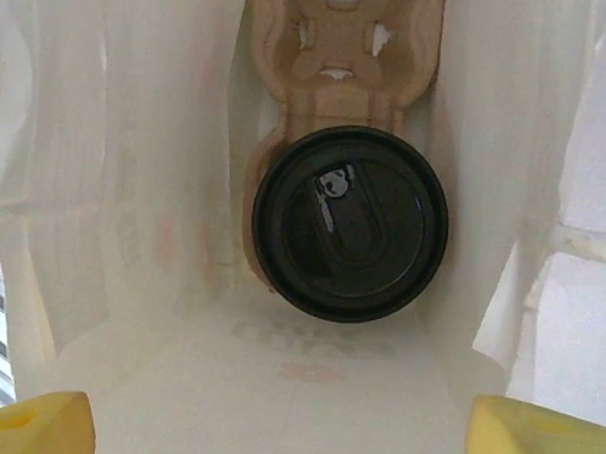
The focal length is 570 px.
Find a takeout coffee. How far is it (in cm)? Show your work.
Position in the image: (349, 224)
Opposite edges: (252, 224), (447, 224)
Apparent size = 447 - 252 = 195 px
Actual size ≈ 8.5 cm
Depth = focal length × actual size / apparent size = 570 × 8.5 / 195 = 24.8 cm
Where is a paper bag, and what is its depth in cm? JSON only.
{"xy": [125, 163], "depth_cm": 19.2}
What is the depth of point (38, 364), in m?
0.146
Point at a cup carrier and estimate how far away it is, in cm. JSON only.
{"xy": [349, 10], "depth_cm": 35.4}
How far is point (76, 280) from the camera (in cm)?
16.2
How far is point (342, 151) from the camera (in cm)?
24.1
